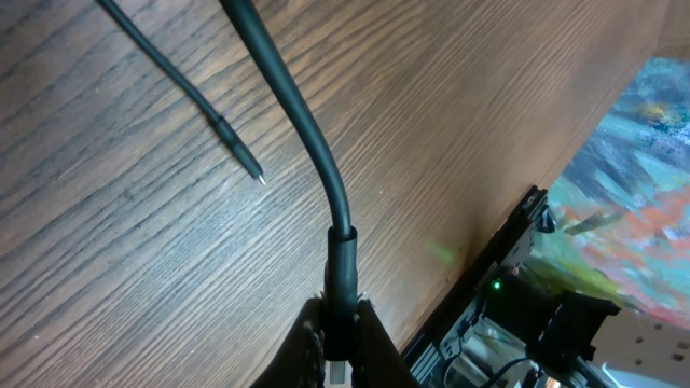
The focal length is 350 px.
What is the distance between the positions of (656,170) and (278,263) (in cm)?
96.0

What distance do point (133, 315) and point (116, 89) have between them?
108 mm

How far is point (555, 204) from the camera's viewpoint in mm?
1131

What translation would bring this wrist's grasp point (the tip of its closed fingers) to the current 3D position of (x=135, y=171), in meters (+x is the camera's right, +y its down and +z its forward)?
(-0.088, -0.043, 0.051)

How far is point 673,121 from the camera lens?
697 millimetres

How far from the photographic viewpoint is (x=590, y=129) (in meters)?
0.55

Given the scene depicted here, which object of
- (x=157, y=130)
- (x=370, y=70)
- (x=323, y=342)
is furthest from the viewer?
(x=370, y=70)

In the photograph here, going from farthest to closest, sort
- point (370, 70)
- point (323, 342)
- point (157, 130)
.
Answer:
point (370, 70) → point (157, 130) → point (323, 342)

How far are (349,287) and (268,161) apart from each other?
0.12m

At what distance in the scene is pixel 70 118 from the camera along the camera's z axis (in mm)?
125

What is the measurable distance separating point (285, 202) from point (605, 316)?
304mm

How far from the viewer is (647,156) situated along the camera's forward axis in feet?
2.60

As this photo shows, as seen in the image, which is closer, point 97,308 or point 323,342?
point 323,342

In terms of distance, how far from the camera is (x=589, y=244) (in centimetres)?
114.9

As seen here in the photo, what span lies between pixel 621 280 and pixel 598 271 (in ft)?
0.22

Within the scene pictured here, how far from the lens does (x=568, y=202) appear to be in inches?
42.44

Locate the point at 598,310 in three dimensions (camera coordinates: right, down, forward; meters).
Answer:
(0.231, 0.106, 0.317)

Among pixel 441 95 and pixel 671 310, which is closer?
pixel 441 95

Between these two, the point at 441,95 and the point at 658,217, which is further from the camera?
the point at 658,217

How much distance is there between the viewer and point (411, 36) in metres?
0.22

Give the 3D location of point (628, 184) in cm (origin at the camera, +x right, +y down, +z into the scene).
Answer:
(71.6, -2.5, 88.1)

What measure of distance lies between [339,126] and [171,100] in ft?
0.31

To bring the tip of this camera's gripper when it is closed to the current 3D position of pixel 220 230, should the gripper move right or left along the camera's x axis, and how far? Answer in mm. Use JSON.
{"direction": "left", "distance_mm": 65}

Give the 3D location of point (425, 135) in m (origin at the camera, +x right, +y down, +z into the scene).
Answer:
(0.061, -0.046, 0.270)

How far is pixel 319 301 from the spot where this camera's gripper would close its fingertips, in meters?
0.01

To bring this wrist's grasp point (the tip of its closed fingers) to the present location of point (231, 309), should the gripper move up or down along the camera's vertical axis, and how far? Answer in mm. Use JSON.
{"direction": "down", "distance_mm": 36}

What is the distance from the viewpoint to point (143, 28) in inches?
5.08
